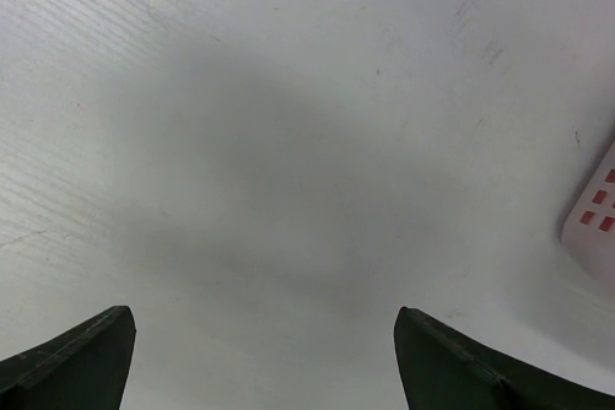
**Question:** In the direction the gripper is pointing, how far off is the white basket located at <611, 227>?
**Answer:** 0.058 m

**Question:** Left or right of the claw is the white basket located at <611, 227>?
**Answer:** Right

